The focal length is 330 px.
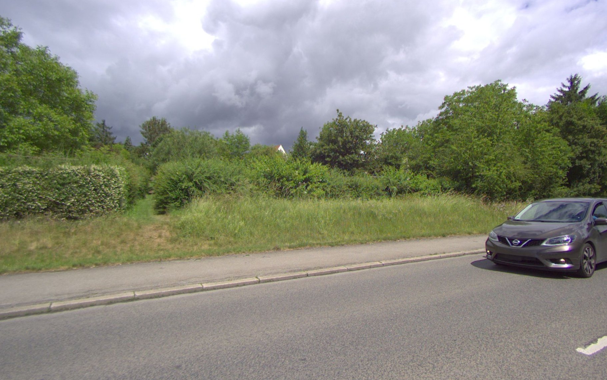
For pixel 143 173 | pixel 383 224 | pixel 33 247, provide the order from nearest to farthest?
pixel 33 247
pixel 383 224
pixel 143 173

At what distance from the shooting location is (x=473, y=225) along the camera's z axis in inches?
578

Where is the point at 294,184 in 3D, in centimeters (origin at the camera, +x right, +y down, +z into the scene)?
(-42, -27, 1638)

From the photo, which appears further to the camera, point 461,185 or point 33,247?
point 461,185

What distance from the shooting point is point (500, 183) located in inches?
788

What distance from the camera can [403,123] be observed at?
57.2 m

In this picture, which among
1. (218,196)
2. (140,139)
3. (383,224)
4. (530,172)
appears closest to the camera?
(218,196)

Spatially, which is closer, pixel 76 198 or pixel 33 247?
pixel 33 247

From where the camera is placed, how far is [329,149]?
1130 inches

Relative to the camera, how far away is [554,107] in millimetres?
28032

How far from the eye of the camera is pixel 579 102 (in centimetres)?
3081

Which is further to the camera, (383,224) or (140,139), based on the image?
(140,139)

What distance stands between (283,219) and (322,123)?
2085 centimetres

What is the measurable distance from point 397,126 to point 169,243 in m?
51.8

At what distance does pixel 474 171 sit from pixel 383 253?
1499 cm

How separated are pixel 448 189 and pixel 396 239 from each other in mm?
13010

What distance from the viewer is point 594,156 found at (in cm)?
2540

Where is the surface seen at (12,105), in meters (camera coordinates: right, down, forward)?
(-13.50, -3.76, 15.37)

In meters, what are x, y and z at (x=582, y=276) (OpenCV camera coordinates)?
(5.28, 1.57, 6.18)

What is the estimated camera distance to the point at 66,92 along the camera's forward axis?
585 inches

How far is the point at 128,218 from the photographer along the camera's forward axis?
10605 millimetres

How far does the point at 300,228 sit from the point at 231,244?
345 cm

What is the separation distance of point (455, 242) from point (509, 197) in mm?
16420
